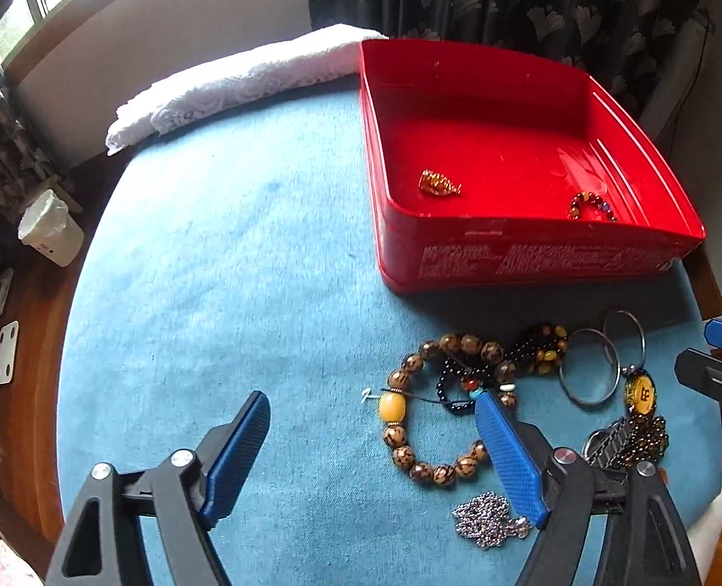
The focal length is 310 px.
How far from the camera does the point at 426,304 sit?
174mm

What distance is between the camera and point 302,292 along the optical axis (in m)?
0.181

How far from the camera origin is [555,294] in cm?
17.4

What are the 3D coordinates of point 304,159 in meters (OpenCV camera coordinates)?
(-0.045, -0.107, 0.231)

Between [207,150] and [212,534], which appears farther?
[207,150]

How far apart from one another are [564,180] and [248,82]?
1.050 feet

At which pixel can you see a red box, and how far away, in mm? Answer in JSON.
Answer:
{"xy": [541, 263], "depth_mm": 148}

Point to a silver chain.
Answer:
(490, 520)

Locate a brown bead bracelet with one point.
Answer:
[414, 411]

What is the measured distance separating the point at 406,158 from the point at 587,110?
0.763ft

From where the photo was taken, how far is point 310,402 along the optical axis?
0.153 meters

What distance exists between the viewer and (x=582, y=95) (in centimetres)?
22.7

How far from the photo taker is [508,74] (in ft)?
0.775

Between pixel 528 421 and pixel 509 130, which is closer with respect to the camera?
pixel 528 421

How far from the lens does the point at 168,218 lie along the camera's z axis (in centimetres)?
21.5

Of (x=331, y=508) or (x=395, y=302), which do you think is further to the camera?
(x=395, y=302)

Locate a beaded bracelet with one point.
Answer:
[592, 205]

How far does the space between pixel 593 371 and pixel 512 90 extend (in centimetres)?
28.5

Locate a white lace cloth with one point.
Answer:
(240, 84)

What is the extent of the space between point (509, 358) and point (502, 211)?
0.110 metres

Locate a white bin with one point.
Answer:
(49,227)

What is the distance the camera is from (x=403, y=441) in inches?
5.30

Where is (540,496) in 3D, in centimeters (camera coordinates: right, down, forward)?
(4.3, 4.9, 5.5)
